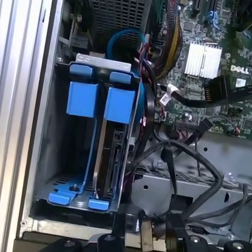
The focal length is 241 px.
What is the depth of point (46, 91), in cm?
17.6
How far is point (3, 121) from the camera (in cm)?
34.2
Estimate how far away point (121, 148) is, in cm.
19.9
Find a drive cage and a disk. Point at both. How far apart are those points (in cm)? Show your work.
Drive cage: pixel (91, 59), depth ≈ 18.8 cm
Disk: pixel (107, 158), depth ≈ 19.9 cm
Offset in the image plane ≈ 7.9 cm
Depth offset = 19.9 - 18.8 = 1.1 cm
Total distance = sqrt(offset in the image plane^2 + depth offset^2) = sqrt(7.9^2 + 1.1^2) = 8.0 cm
